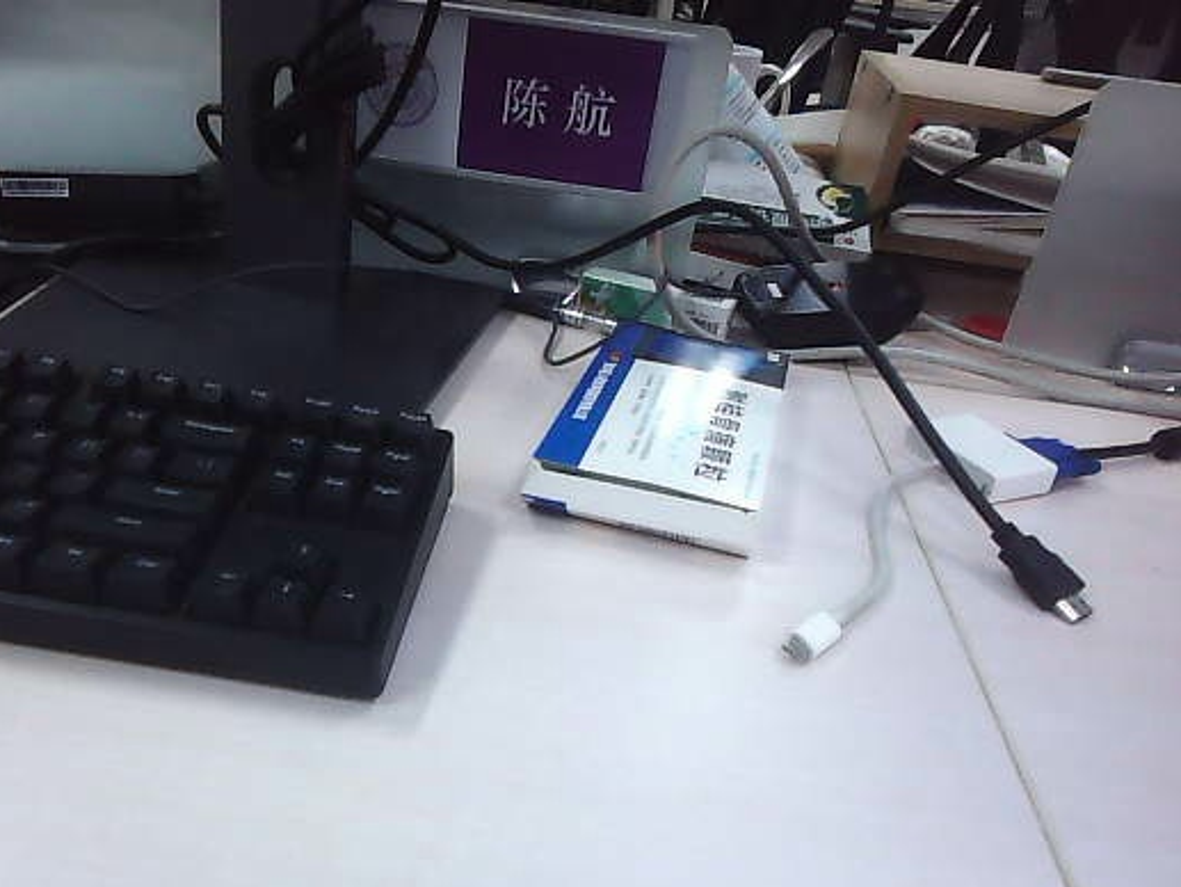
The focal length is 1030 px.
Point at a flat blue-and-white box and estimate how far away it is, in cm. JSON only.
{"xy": [663, 433], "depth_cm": 46.6}
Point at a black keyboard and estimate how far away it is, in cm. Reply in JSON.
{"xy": [65, 494], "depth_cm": 35.8}
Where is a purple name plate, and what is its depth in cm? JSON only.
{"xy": [558, 106], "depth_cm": 59.7}
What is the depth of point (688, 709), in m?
0.34
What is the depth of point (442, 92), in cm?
60.4
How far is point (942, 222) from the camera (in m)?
0.66
